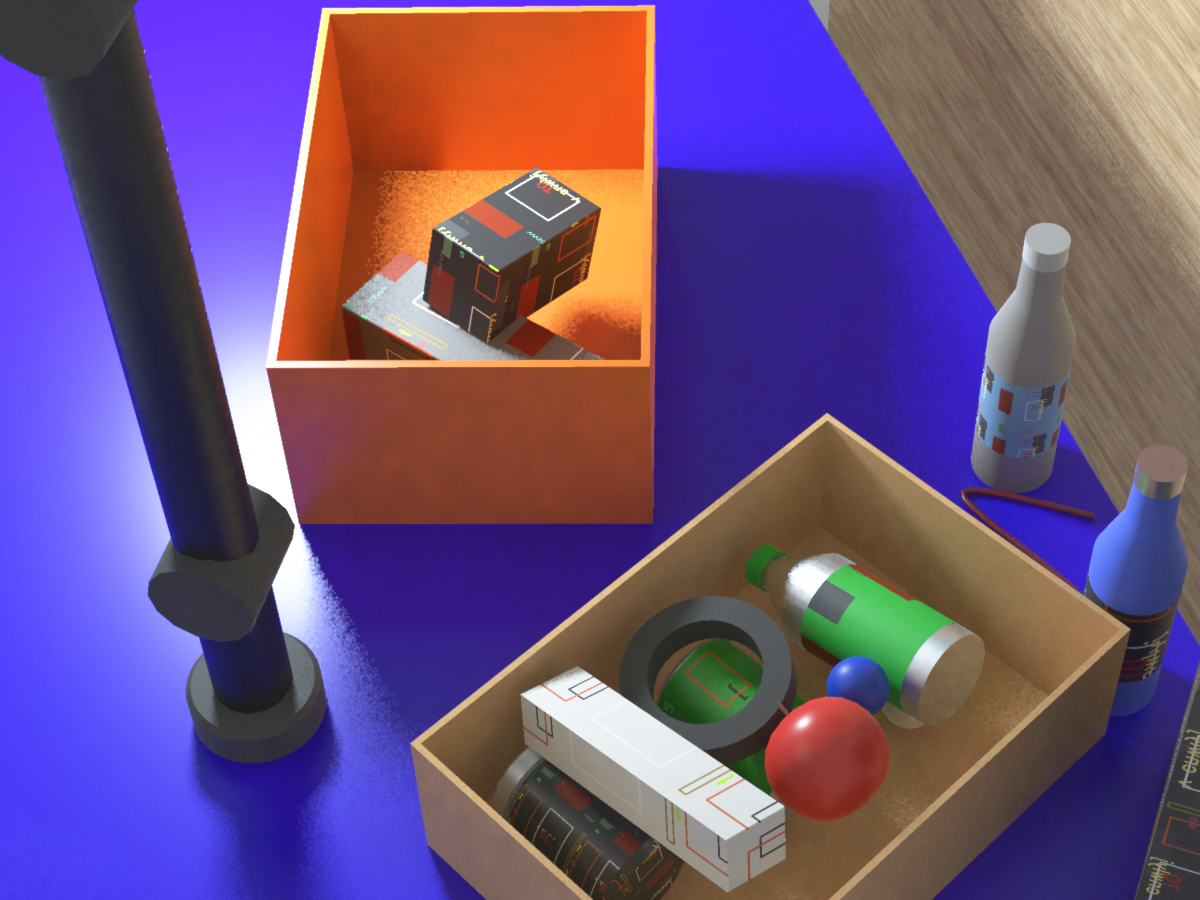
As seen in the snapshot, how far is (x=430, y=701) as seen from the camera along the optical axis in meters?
1.602

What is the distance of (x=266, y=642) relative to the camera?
151.2 centimetres

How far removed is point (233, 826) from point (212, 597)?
0.622ft

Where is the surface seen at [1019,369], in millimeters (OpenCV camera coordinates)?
(289, -56, 1606)

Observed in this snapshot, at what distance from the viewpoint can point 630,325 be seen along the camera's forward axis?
1.822m

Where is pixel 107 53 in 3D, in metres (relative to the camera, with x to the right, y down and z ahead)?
(-0.239, -0.193, 1.132)

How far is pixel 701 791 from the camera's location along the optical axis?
137.1 cm

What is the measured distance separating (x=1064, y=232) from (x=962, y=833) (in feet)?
1.327

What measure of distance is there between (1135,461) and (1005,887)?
1.087 meters

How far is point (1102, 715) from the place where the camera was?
1.539 meters

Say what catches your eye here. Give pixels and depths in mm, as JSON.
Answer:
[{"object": "ball", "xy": [860, 683], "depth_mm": 1469}, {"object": "bottle", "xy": [1026, 370], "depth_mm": 1605}]

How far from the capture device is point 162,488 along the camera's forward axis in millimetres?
1389

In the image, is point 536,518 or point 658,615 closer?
point 658,615

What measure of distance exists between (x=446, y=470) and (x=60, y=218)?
477 millimetres

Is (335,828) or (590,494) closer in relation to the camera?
(335,828)

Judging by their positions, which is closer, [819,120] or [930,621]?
[930,621]

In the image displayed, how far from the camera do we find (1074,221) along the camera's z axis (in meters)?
2.492

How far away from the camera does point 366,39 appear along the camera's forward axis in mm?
1838
